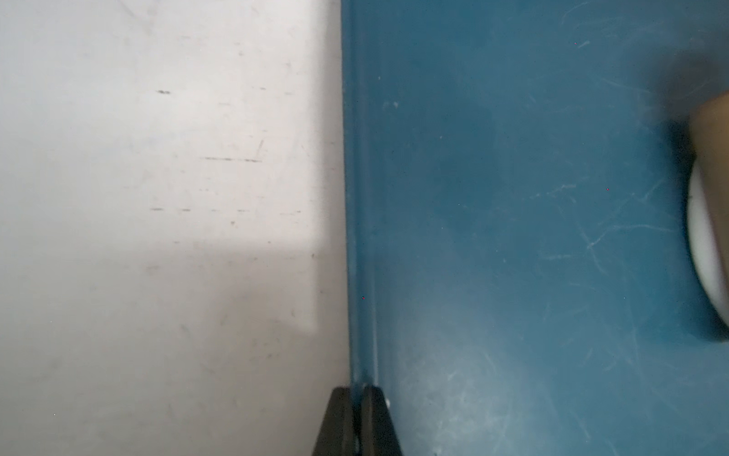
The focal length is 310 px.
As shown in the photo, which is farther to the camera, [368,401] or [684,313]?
[684,313]

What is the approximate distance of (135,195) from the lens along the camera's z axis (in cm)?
8.9

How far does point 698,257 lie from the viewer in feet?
0.381

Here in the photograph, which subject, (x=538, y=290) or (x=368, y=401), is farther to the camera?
(x=538, y=290)

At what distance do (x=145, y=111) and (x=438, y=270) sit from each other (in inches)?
3.99

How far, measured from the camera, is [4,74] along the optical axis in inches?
3.34

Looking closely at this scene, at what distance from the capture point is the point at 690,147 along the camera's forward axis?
0.121 meters

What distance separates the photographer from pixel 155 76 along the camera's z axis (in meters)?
0.092

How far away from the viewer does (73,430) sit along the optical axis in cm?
8.4

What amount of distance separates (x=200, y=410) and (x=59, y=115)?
0.294 feet

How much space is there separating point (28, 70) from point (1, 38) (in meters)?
0.011

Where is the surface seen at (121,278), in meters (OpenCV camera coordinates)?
(-0.070, 0.014, 0.088)

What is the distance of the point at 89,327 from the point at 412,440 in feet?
0.328

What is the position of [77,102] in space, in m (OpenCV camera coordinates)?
(-0.083, -0.034, 0.088)

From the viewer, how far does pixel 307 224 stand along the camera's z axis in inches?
3.86

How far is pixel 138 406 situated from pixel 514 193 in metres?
0.132

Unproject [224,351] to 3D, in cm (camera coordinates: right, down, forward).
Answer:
(-4.2, 3.5, 9.2)

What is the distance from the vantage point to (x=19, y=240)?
3.28 inches

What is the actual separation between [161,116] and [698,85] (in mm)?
201

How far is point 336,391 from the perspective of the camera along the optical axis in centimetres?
8.6

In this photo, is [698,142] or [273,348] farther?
[698,142]
